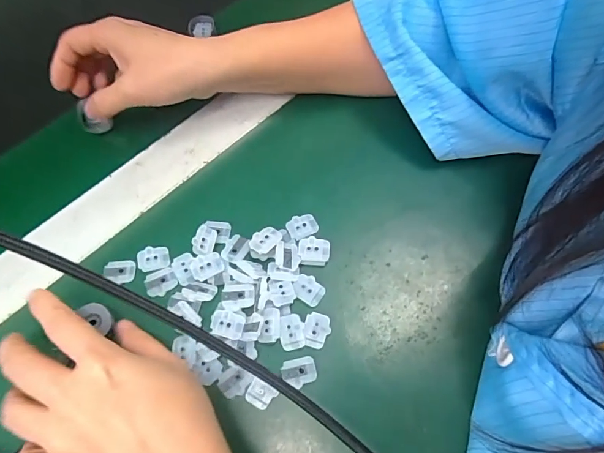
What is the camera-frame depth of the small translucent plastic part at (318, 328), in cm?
26.4
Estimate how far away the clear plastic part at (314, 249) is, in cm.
28.5
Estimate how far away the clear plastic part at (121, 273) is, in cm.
28.9
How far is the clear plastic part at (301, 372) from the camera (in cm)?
25.5
